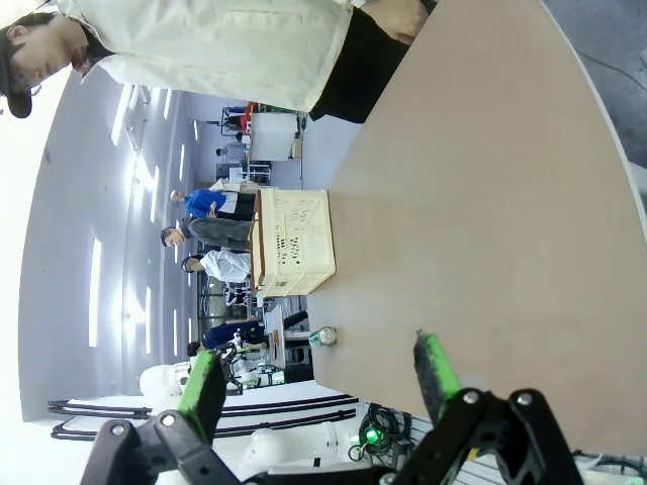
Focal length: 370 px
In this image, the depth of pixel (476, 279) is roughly 44 cm.
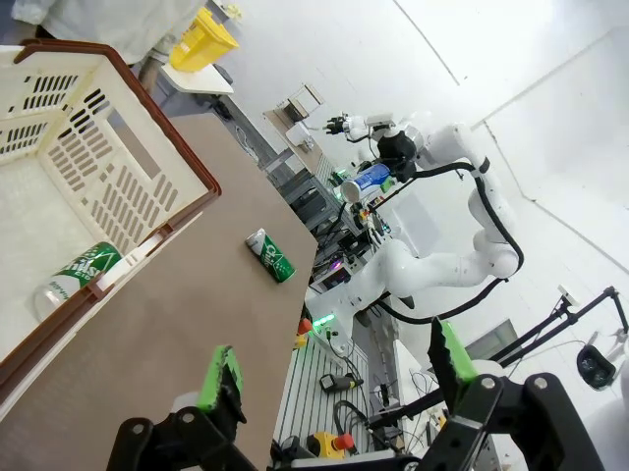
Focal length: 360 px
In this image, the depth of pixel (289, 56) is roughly 394 cm.
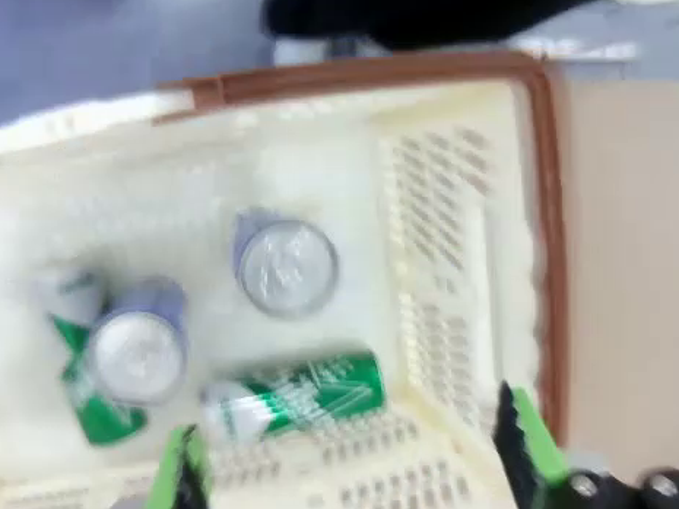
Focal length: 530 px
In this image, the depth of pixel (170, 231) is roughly 37 cm.
